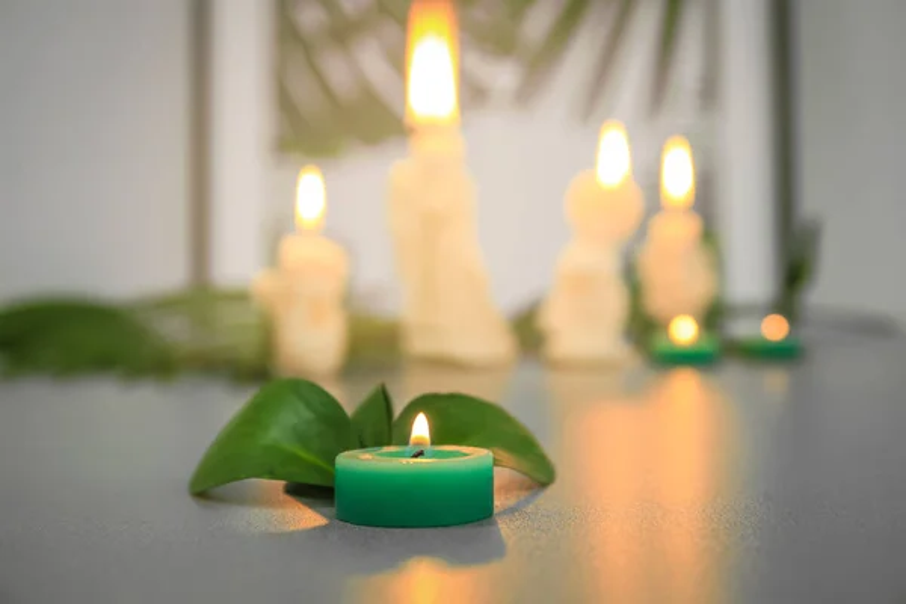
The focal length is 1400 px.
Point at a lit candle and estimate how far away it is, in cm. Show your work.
Position in the image: (594, 260)
Endpoints: (576, 360), (618, 124)
Apparent size = √((618 - 576)² + (360 - 124)²) = 240 px
True size ≈ 12.7 cm
Distance from the camera = focal length · true size / apparent size = 1400 · 12.7 / 240 = 74.1 cm
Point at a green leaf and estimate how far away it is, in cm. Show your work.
Position in the image: (278, 438)
Endpoints: (192, 476), (345, 414)
Apparent size = √((345 - 192)² + (476 - 414)²) = 165 px
True size ≈ 4.1 cm
Distance from the camera = focal length · true size / apparent size = 1400 · 4.1 / 165 = 34.8 cm
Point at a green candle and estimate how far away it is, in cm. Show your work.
Position in the image: (414, 485)
Endpoints: (334, 488), (493, 483)
Apparent size = √((493 - 334)² + (488 - 483)²) = 159 px
True size ≈ 3.6 cm
Distance from the camera = focal length · true size / apparent size = 1400 · 3.6 / 159 = 31.7 cm
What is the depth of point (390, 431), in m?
0.358
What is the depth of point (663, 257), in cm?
79.8
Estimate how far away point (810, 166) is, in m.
1.069
